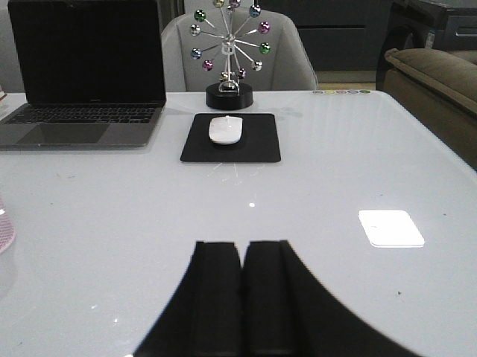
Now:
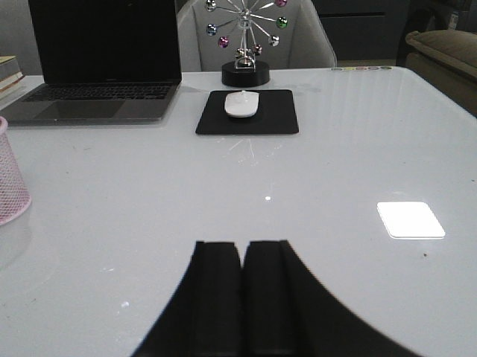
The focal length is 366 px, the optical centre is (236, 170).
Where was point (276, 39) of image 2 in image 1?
[260, 64]
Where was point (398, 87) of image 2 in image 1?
[376, 112]
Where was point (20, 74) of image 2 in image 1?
[2, 93]
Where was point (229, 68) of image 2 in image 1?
[213, 91]
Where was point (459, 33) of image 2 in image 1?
[435, 53]
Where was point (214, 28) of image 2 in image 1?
[198, 52]
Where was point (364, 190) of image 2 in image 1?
[343, 223]
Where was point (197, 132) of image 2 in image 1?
[182, 160]
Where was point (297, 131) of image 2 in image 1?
[279, 159]
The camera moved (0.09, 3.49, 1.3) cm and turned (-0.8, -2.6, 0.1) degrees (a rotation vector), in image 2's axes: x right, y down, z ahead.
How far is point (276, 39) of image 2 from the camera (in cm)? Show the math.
Match in image 1: (260, 64)
Lens distortion: small
Without the rotation = (260, 64) rotated by (0.8, 2.6, -0.1) degrees = (277, 58)
Shift in y = 58 - 39 = 19 px
Pixels from centre = 58 - 170 = -112 px
Depth = (focal length × move down - pixels from centre × move ahead) / shift = (366 × 3.49 - (-112) × 1.3) / 19 = (1277.34 - (-145.6)) / 19 = 1422.94 / 19 = 74.9 cm
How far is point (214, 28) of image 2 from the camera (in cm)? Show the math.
Match in image 1: (198, 52)
Lens distortion: small
Without the rotation = (198, 52) rotated by (0.8, 2.6, -0.1) degrees = (214, 47)
Shift in y = 47 - 28 = 19 px
Pixels from centre = 47 - 170 = -123 px
Depth = (focal length × move down - pixels from centre × move ahead) / shift = (366 × 3.49 - (-123) × 1.3) / 19 = (1277.34 - (-159.9)) / 19 = 1437.24 / 19 = 75.6 cm
